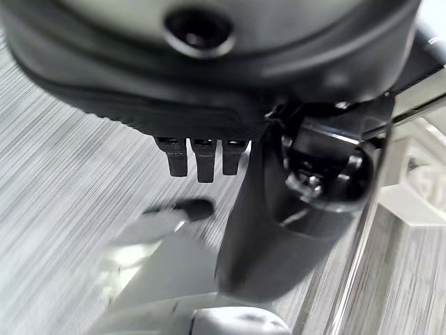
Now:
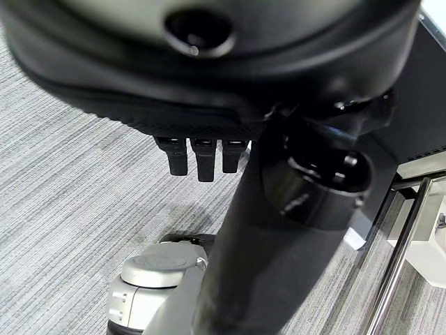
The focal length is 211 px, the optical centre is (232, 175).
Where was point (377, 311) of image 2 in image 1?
[355, 258]
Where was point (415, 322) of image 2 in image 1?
[399, 262]
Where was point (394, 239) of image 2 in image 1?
hidden
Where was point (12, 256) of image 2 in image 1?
out of view
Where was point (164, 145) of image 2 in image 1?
on the gripper
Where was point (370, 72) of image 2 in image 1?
on the gripper
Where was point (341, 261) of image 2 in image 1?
hidden
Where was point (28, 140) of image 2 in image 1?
out of view
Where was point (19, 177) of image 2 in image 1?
out of view
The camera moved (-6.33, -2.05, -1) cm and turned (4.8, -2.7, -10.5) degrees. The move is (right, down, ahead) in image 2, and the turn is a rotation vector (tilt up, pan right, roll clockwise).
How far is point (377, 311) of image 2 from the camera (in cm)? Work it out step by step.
Same point in image 1: (355, 258)
Lens distortion: small
With the camera's turn undone = (355, 258) rotated by (-4.8, 2.7, 10.5) degrees = (354, 306)
Disparity in x = 354 - 377 = -23 px
Pixels from centre = 354 - 232 = 122 px
Depth = (focal length * move right - pixels from centre * move ahead) / disparity = (211 * (-6.33) - 122 * (-1)) / (-23) = (-1335.63 - (-122)) / (-23) = -1213.63 / (-23) = 52.8 cm
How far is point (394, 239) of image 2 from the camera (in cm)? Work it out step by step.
Same point in image 1: hidden, so can't triangulate
Estimated depth: about 75.3 cm
